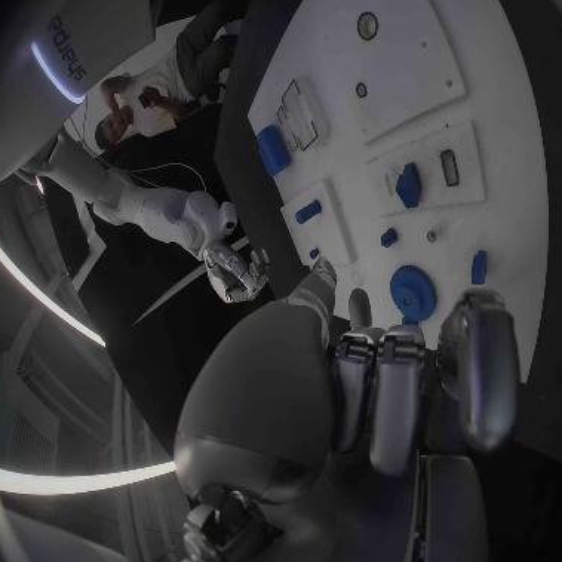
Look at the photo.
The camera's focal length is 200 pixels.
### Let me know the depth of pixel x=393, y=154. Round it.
about 16 centimeters

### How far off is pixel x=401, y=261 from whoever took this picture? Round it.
about 21 centimeters

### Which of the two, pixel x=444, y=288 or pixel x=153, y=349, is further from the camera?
pixel x=153, y=349

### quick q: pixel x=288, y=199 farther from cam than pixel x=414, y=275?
yes

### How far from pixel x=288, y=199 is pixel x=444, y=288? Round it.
about 29 centimeters

